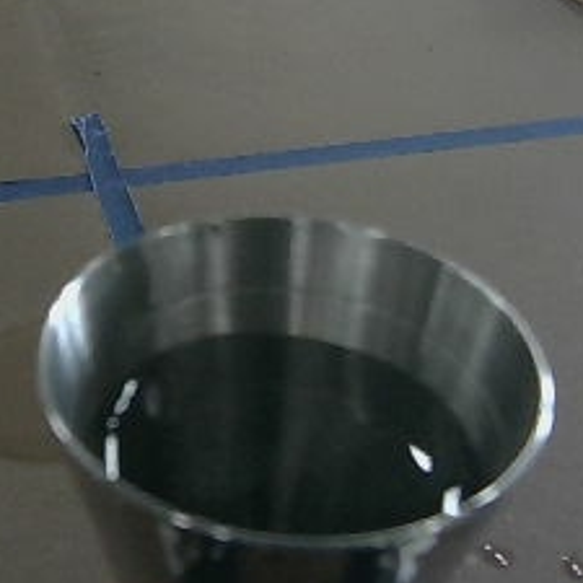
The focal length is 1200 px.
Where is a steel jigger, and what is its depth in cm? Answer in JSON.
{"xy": [288, 428], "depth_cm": 13.7}
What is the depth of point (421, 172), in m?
0.371
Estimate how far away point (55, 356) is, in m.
0.122
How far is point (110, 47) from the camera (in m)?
0.445
